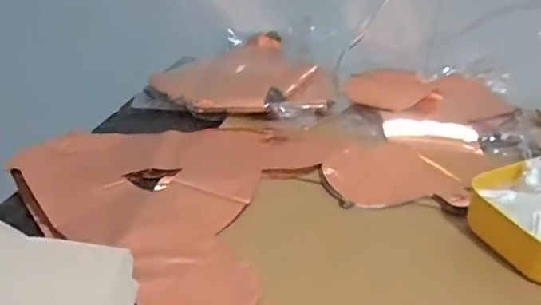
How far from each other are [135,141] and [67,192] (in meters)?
0.127

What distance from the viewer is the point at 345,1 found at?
93.9 centimetres

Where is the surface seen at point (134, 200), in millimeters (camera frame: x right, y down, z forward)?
(-155, 54, 622)

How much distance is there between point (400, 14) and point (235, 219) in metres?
0.512

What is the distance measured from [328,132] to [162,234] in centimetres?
29.7

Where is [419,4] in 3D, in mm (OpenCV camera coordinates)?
(245, -244, 898)

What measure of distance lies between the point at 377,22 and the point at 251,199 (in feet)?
1.514

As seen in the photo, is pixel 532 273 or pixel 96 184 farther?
pixel 96 184

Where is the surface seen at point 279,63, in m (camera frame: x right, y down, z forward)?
(0.015, -0.145, 0.887)

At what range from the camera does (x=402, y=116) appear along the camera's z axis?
0.838m

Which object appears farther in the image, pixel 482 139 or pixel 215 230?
pixel 482 139

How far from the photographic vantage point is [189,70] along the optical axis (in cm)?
88.5

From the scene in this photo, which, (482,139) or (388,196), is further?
(388,196)

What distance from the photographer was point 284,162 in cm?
71.3

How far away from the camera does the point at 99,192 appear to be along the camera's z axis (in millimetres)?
631

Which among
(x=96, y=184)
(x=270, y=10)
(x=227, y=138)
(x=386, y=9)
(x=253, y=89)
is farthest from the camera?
(x=270, y=10)

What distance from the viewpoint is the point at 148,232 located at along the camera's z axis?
58.1 cm

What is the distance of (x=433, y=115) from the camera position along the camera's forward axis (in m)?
0.844

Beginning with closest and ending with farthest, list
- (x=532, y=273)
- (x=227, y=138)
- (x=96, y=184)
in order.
(x=532, y=273)
(x=96, y=184)
(x=227, y=138)

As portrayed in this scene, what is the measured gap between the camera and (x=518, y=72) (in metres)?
1.089

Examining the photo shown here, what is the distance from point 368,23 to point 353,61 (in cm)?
7.4

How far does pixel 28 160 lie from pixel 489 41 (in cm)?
89.3

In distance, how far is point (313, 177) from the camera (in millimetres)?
689
